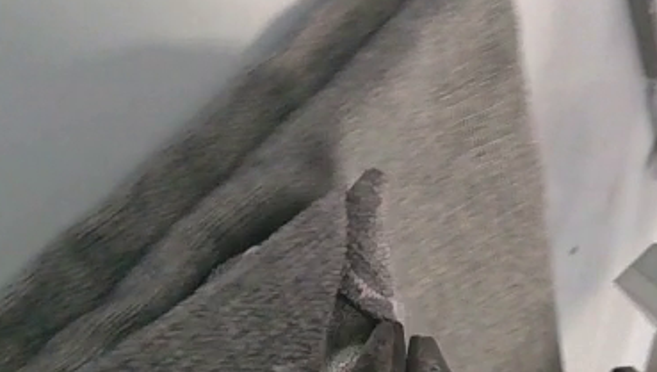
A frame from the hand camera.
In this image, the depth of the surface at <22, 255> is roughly 125 millimeters.
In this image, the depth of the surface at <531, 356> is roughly 260 millimeters.
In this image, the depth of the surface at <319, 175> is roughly 158 millimeters.
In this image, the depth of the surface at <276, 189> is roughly 149 millimeters.
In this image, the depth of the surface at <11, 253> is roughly 123 millimeters.
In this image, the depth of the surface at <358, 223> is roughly 158 millimeters.
